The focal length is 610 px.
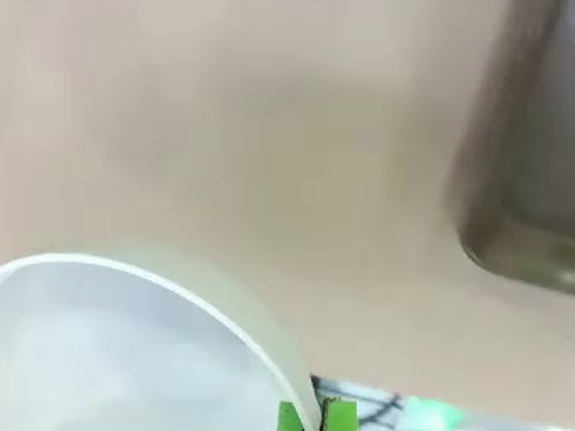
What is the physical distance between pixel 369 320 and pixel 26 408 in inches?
9.08

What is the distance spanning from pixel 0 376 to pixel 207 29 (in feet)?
0.637

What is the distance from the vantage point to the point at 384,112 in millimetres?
296

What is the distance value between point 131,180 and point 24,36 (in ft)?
0.335

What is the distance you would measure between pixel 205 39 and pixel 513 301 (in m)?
0.221

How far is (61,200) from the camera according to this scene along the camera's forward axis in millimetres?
354

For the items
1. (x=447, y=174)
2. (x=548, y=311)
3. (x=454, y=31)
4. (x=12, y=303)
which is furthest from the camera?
(x=548, y=311)

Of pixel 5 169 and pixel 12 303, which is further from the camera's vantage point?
pixel 5 169

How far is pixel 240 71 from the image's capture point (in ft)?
0.981

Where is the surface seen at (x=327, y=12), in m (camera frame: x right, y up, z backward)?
(0.018, 0.095, -0.277)

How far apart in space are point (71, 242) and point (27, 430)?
8.51 inches

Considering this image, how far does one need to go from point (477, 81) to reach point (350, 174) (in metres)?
0.081

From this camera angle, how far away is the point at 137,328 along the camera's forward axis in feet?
0.530

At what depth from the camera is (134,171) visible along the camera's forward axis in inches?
13.27

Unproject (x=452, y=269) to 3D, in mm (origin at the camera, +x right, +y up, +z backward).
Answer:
(92, -29, -332)

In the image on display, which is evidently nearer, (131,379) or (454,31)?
(131,379)

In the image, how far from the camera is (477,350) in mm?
356

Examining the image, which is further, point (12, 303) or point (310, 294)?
point (310, 294)

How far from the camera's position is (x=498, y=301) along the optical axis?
1.102 feet

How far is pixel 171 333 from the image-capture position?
0.161 meters

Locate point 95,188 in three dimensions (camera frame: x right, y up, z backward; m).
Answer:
(-0.112, 0.017, -0.346)

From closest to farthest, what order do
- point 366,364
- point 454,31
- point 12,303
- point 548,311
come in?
point 12,303
point 454,31
point 548,311
point 366,364

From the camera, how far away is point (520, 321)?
34.1cm
